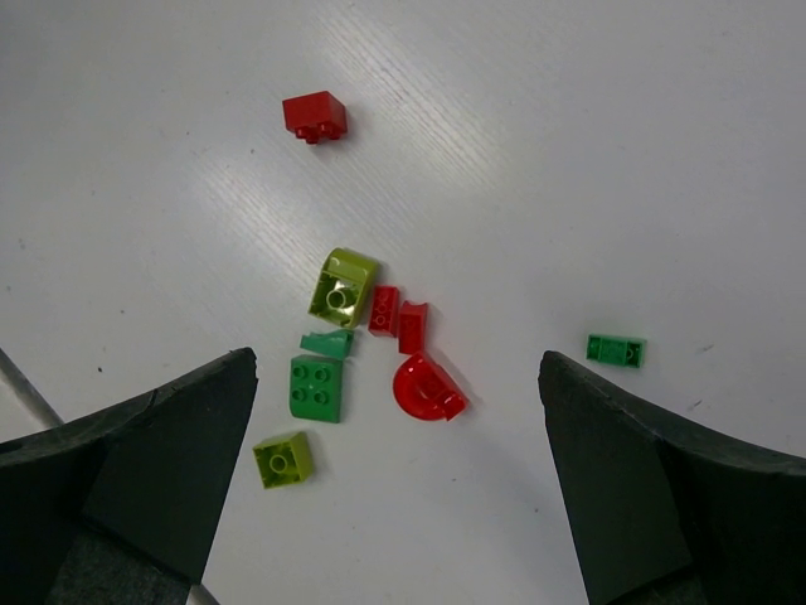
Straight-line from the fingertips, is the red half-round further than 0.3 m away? nope
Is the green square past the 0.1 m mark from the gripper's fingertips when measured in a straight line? yep
